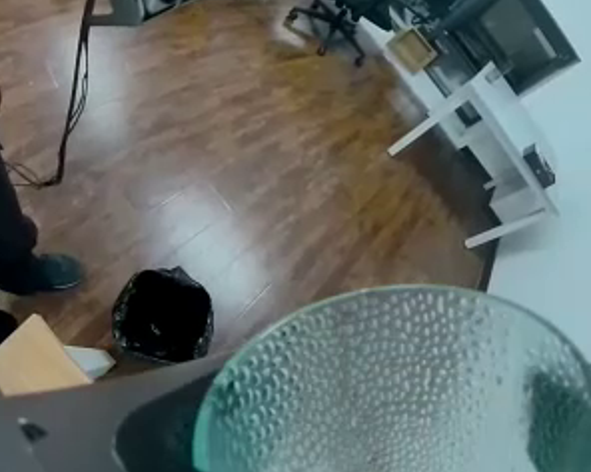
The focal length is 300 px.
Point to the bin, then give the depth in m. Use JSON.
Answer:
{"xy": [162, 313], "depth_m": 1.059}

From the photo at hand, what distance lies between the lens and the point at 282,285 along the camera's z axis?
1346 mm

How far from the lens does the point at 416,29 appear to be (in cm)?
236.4

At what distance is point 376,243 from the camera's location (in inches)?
64.91

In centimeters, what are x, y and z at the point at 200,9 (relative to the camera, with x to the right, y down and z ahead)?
(-67.2, -135.0, 165.5)

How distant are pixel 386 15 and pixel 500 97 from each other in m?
0.98

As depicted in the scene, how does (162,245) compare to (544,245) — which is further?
(544,245)

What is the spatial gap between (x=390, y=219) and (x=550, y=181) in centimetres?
99.8

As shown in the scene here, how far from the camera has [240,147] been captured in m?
1.49

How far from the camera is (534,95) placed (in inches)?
72.46

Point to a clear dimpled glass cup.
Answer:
[394, 403]

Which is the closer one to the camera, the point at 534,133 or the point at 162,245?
the point at 162,245

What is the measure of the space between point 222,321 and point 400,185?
1.38 m

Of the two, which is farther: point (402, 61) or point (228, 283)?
point (402, 61)

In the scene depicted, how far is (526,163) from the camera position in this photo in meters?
1.36

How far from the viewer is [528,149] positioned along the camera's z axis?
136.4cm

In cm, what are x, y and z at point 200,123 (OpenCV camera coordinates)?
(-46.6, -51.8, 143.1)

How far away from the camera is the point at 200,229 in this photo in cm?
128.2

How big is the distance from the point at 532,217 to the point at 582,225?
0.37 m
